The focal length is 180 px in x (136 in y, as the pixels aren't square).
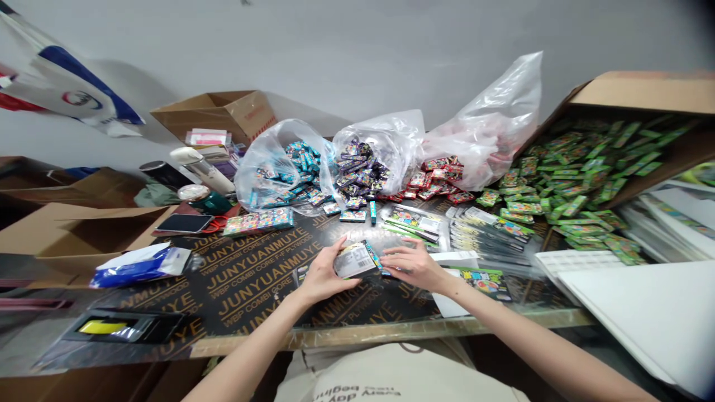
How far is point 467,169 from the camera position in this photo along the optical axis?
536 millimetres

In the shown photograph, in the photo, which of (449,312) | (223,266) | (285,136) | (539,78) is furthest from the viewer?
(285,136)

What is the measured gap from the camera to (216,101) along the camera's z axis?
910 mm

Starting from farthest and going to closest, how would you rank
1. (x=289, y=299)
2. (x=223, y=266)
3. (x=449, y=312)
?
(x=223, y=266), (x=449, y=312), (x=289, y=299)

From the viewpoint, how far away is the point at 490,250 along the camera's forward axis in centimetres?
47.7

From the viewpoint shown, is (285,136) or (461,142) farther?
(285,136)

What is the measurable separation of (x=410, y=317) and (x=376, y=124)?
70.7 centimetres

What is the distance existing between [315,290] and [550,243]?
2.190 ft

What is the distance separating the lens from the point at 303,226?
22.51 inches

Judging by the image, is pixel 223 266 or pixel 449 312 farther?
pixel 223 266

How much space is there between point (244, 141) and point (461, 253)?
0.95m

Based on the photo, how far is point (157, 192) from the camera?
1.18m

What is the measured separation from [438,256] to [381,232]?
17.4 centimetres

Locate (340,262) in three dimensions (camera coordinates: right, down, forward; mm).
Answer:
(-43, 173, 362)

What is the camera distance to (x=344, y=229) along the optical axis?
550 mm

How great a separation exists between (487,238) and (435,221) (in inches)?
5.81

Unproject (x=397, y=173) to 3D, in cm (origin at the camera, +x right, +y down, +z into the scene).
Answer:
(11.5, -11.2, 56.2)

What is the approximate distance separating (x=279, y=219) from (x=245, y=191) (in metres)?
0.19

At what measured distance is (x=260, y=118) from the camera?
2.719 feet

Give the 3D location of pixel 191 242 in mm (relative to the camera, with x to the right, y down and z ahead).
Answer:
(-531, 179, 547)

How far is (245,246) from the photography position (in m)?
0.52

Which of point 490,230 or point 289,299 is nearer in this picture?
point 289,299

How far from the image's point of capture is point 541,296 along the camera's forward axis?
1.322 ft
